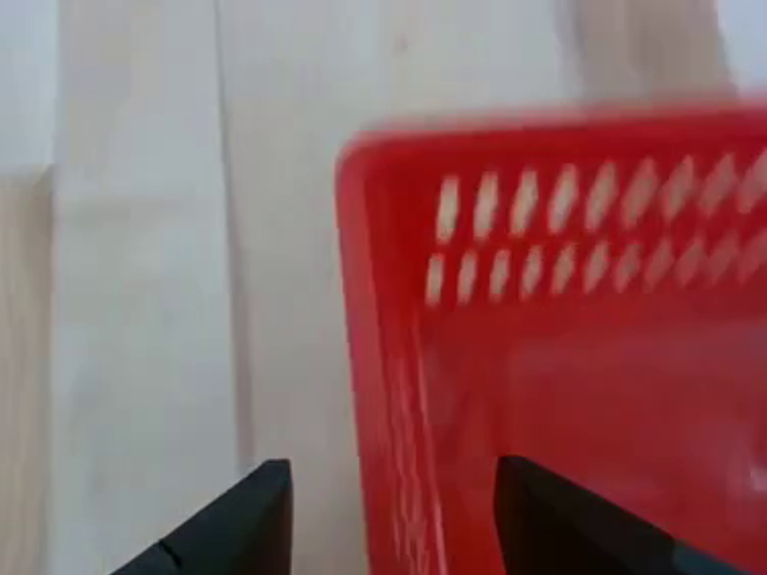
Input: Sideways move to line up with the basket @ <663, 292>, please.
[A] right by 0.066 meters
[B] left by 0.066 meters
Output: A
Input: The basket @ <663, 292> — how far ahead of the fingertips along the approach axis?
[A] 0.082 meters
[B] 0.052 meters
Output: B
Input: As viewed from the wrist camera, by how much is the basket @ <663, 292> above or below the gripper's line?
[A] up by 0.021 meters
[B] down by 0.021 meters
Output: A
